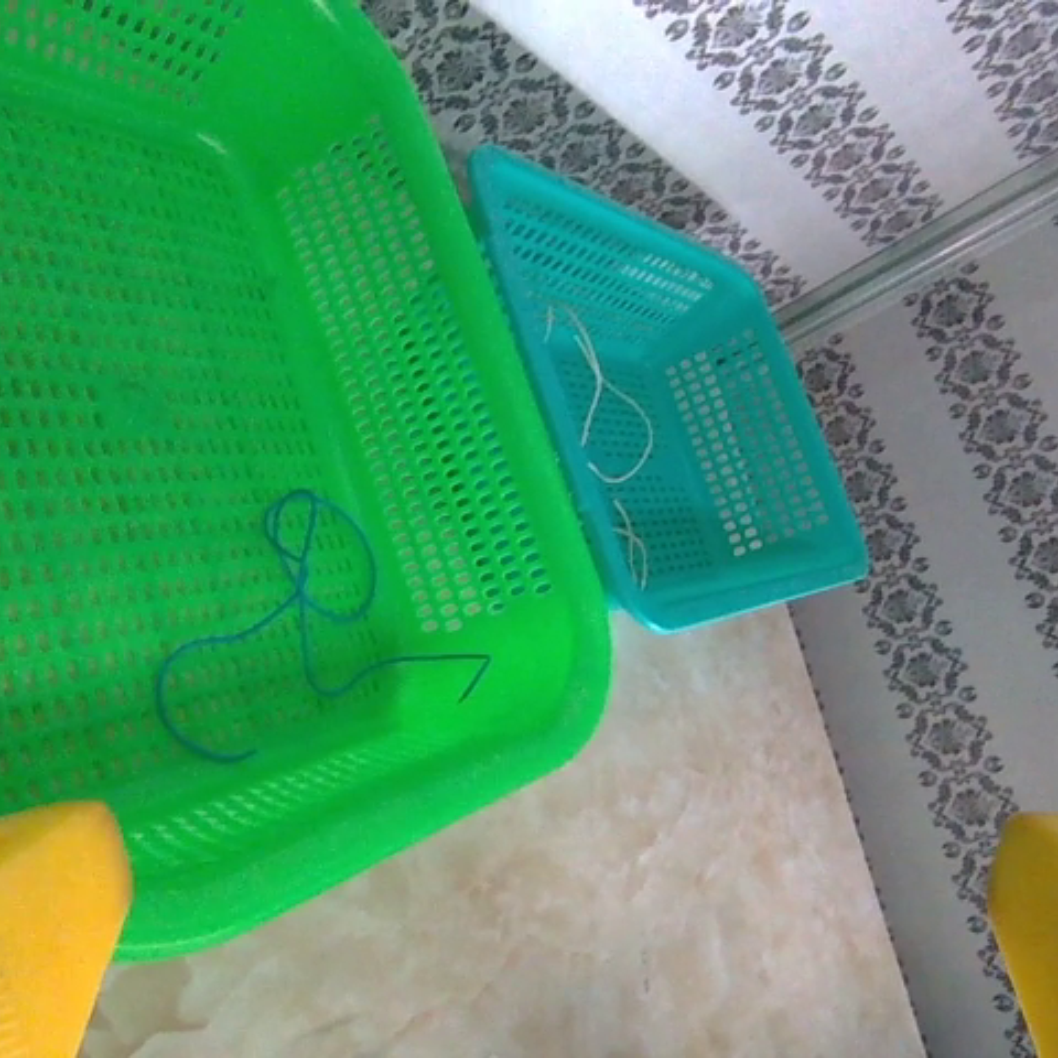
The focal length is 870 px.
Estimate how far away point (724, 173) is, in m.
0.665
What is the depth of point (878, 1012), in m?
0.620
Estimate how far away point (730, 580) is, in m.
0.504
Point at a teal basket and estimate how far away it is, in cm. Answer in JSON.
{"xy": [708, 490], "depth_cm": 69.5}
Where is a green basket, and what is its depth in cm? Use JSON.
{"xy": [175, 287], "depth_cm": 38.3}
